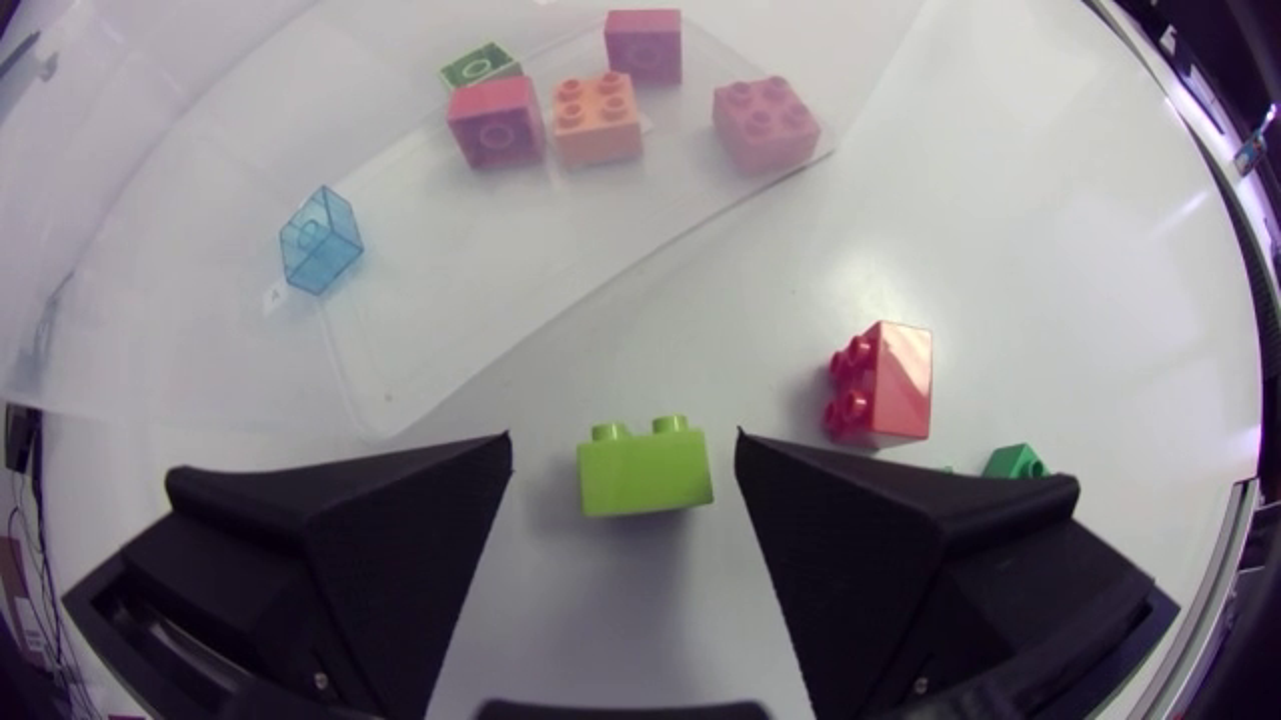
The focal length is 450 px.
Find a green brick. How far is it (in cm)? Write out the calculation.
Position in the image: (643, 471)
Opposite edges: (578, 474), (706, 458)
Apparent size = √((706 − 578)² + (474 − 458)²) = 129 px
Physical size ≈ 3.1 cm
Depth = focal length × physical size ÷ apparent size = 450 × 3.1 ÷ 129 = 10.8 cm
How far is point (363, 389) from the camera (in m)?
0.15
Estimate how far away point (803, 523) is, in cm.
7.2
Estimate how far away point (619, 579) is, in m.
0.12
